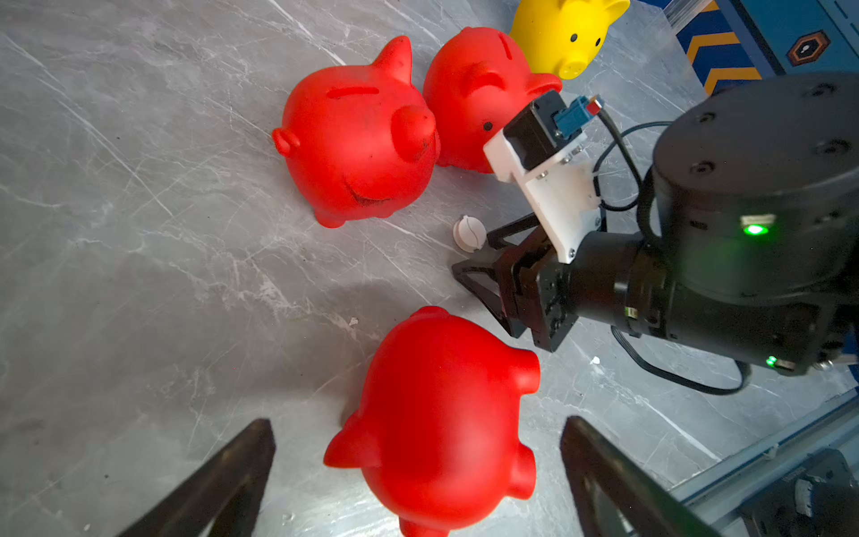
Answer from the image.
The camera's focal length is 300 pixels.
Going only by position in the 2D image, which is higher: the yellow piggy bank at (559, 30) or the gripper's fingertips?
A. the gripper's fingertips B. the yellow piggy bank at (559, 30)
B. the yellow piggy bank at (559, 30)
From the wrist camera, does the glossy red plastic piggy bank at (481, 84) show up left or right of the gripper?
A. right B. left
A. right
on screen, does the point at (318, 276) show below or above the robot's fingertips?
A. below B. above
B. above
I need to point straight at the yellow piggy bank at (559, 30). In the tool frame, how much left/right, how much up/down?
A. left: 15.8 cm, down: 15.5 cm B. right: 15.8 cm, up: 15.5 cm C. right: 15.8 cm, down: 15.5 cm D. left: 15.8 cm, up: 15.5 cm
B. right: 15.8 cm, up: 15.5 cm
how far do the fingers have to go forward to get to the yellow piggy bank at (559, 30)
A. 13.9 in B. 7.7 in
A. 13.9 in
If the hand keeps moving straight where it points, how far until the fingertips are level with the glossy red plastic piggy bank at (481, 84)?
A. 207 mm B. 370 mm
A. 207 mm
